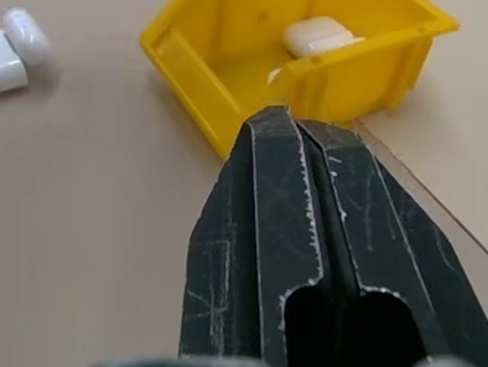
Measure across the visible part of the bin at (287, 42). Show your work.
True size ≈ 17.4 cm
Opposite edges: (165, 78), (427, 1)
Size in pixels = √((427 − 165)² + (78 − 1)²) = 273 px
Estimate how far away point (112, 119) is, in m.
0.36
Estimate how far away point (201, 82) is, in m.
0.34
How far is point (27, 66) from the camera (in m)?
0.39
